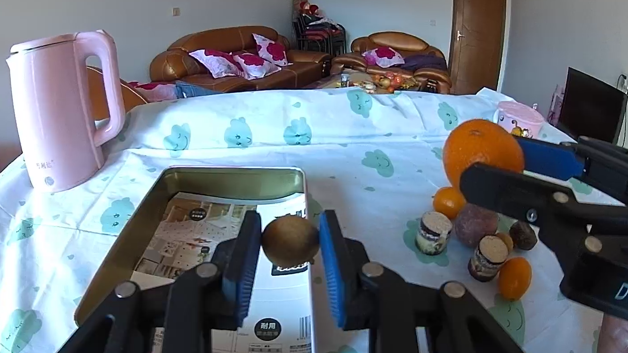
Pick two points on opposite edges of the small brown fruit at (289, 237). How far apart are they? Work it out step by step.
Real size ≈ 2.5 cm
Opposite edges: (282, 215), (299, 266)
Apparent size = √((299 - 282)² + (266 - 215)²) = 54 px
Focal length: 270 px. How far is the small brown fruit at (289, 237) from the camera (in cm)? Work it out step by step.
Depth = focal length × real size / apparent size = 270 × 2.5 / 54 = 12.5 cm
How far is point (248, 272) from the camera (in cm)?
8.6
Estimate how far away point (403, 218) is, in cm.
26.7
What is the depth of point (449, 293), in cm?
6.3
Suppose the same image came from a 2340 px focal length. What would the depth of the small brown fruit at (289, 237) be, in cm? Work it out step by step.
Depth = focal length × real size / apparent size = 2340 × 2.5 / 54 = 108.3 cm
